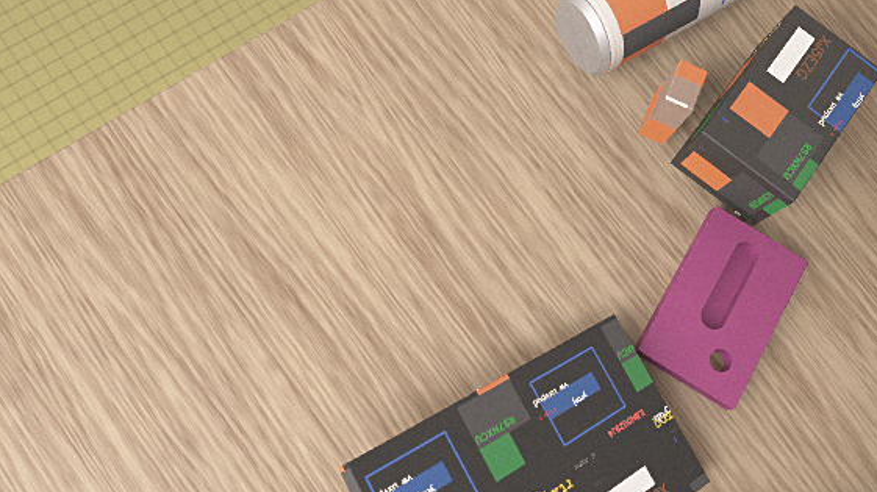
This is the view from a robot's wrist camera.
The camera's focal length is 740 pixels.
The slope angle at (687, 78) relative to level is 0°.
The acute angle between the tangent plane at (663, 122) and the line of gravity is 0°.
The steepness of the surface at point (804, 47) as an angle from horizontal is 0°.
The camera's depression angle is 76°.
